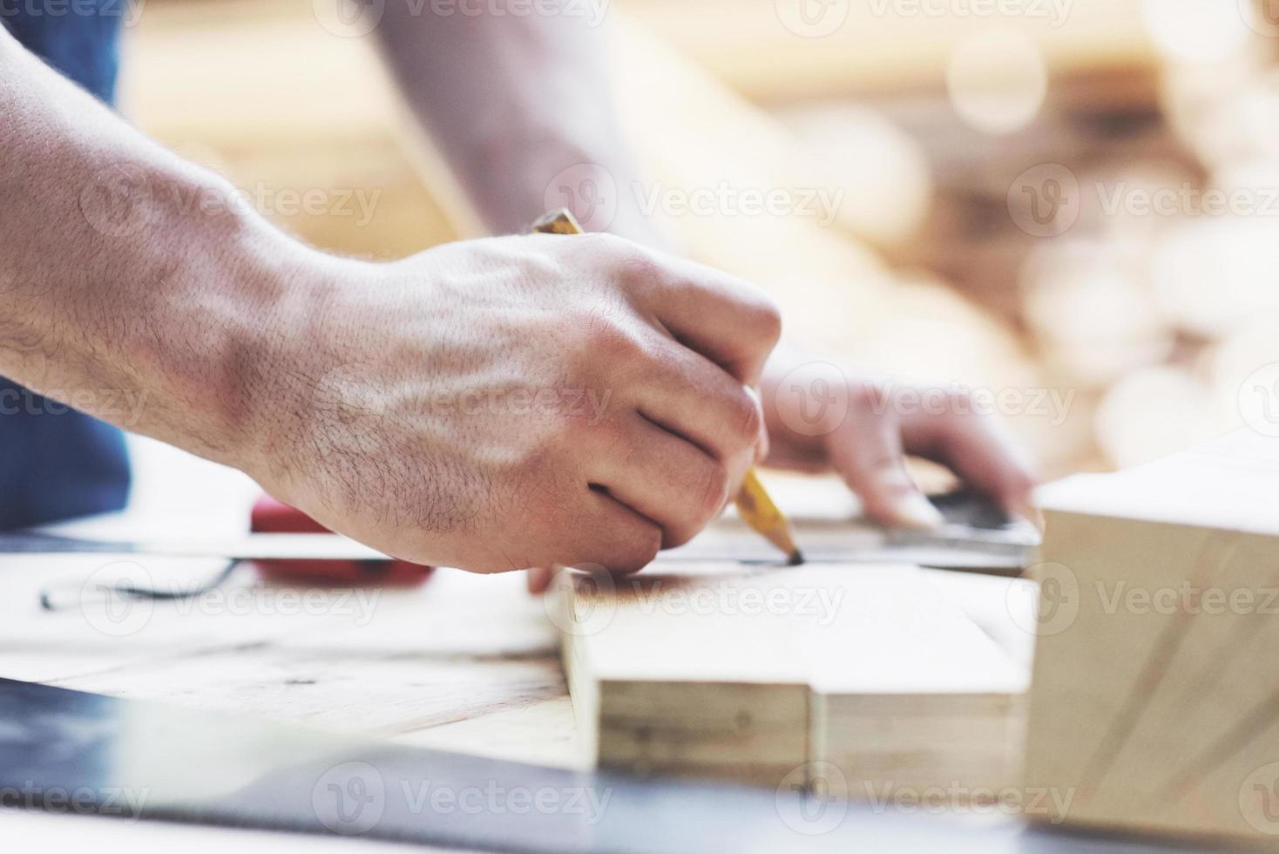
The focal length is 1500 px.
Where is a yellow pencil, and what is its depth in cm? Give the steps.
Location: (751, 486)
Edge pixels: (551, 213), (800, 563)
Span in pixels = sqrt((800 - 551)^2 + (563 - 213)^2) = 430 px
Actual span ≈ 8.8 cm
Depth = focal length * actual span / span in pixels = 1500 * 8.8 / 430 = 30.7 cm
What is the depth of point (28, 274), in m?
0.259
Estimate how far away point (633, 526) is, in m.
0.280
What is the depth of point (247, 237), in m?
0.275
